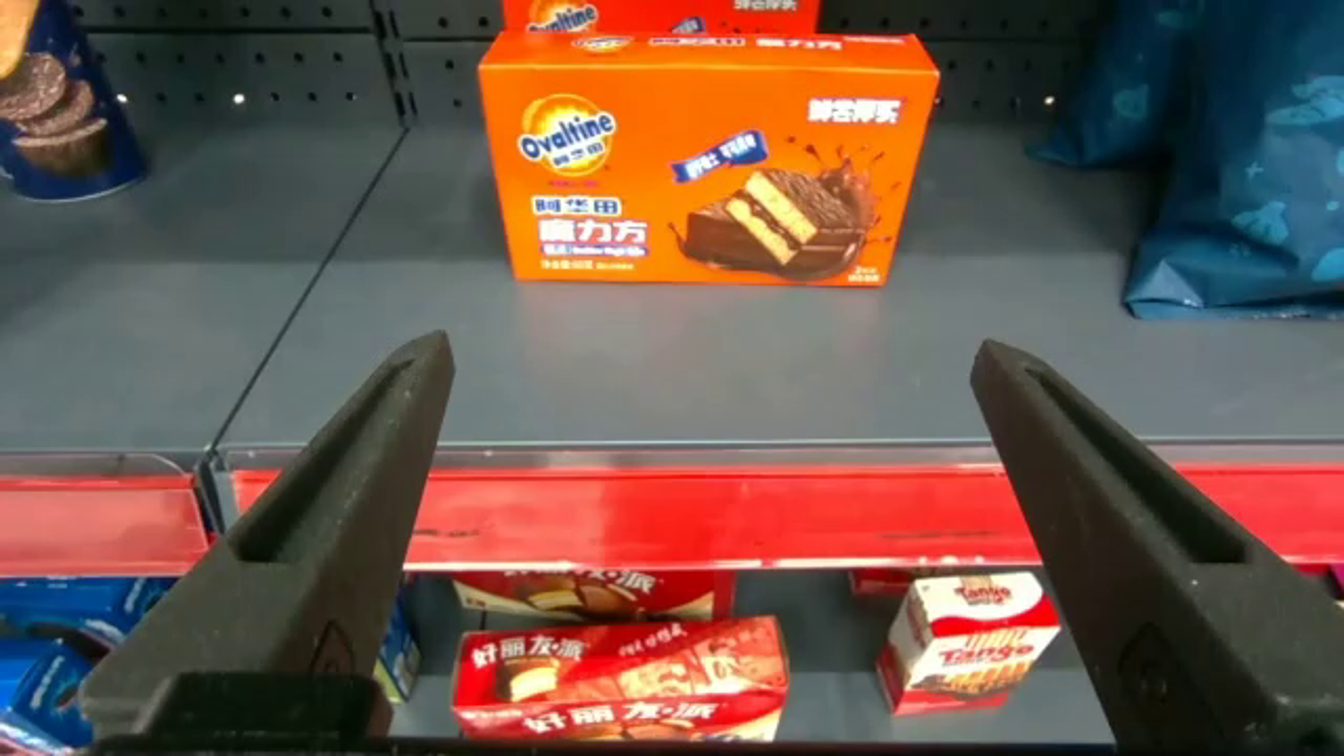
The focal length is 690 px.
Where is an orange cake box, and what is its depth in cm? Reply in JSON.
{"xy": [706, 156], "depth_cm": 28.7}
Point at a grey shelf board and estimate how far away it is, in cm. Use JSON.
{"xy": [599, 366], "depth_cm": 28.5}
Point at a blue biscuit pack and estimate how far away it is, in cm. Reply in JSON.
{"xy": [45, 725], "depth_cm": 48.1}
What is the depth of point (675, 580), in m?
0.580
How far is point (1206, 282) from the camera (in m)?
0.314
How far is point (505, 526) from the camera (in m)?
0.254
